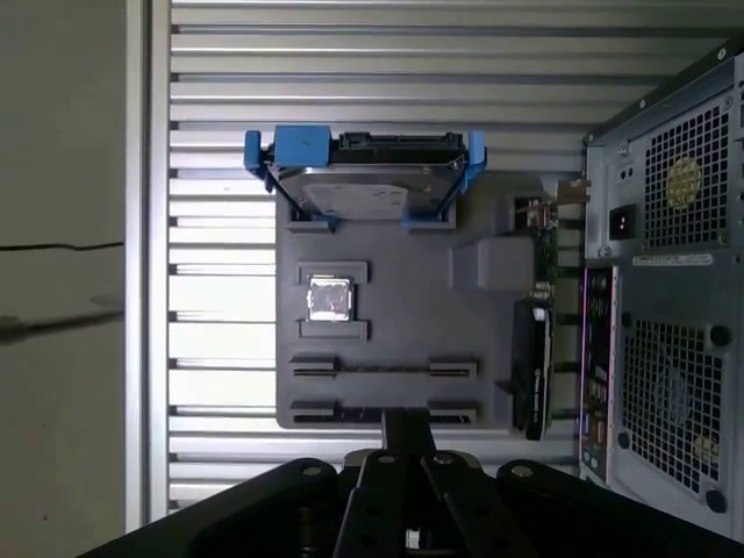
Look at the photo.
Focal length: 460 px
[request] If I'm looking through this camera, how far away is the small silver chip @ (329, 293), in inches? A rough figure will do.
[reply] 14 in
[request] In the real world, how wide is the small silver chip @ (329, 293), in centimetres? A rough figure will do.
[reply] 3 cm
